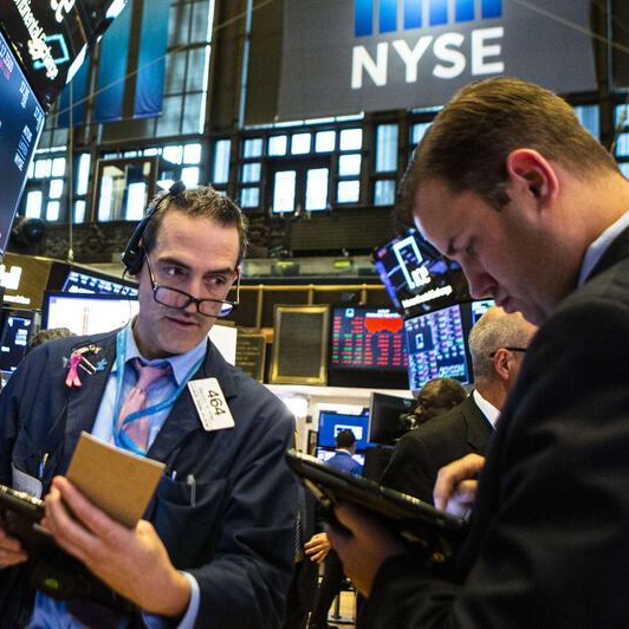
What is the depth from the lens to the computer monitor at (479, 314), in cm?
564.1
